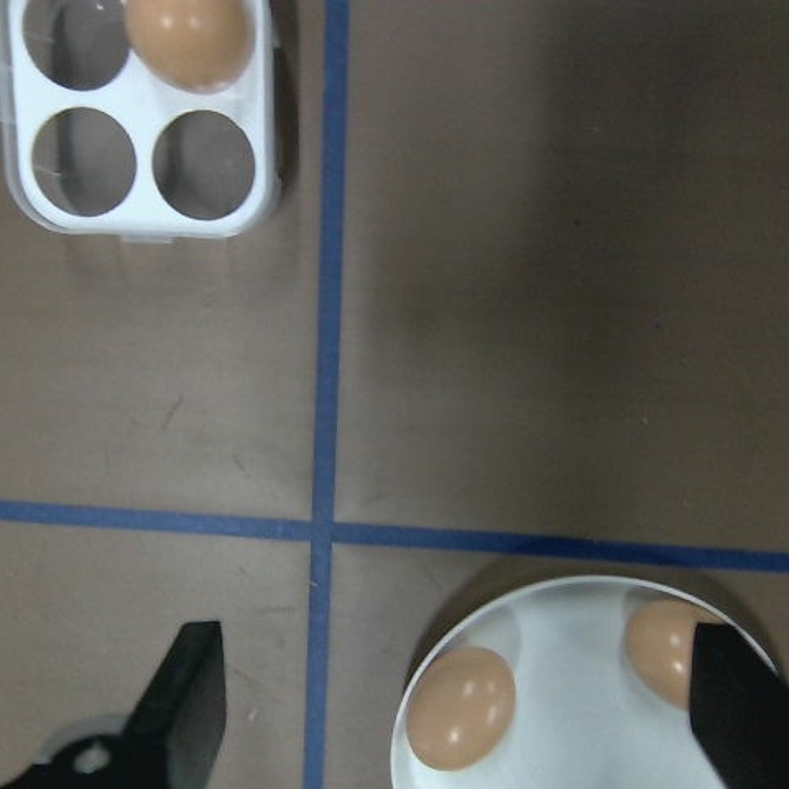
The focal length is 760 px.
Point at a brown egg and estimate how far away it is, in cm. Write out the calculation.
Location: (462, 705)
Edge pixels: (416, 686), (506, 731)
Size in pixels = sqrt((506 - 416)^2 + (731 - 686)^2) = 101 px
True size: about 4.4 cm
Distance from the camera = focal length * true size / size in pixels = 760 * 4.4 / 101 = 33.1 cm
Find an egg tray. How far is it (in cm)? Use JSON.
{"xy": [115, 152], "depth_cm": 32.2}
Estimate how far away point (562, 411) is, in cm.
33.3
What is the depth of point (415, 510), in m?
0.34
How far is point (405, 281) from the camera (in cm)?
32.6
